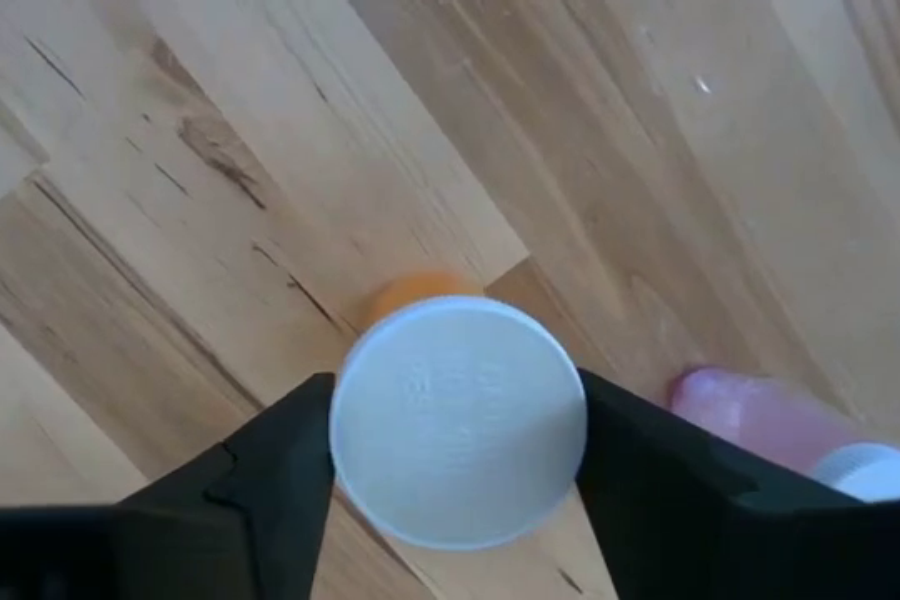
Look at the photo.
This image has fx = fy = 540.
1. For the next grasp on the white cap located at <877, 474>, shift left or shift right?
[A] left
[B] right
[B] right
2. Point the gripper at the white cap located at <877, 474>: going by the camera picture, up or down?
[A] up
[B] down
[B] down
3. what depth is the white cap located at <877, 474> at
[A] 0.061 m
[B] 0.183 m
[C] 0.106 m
[C] 0.106 m
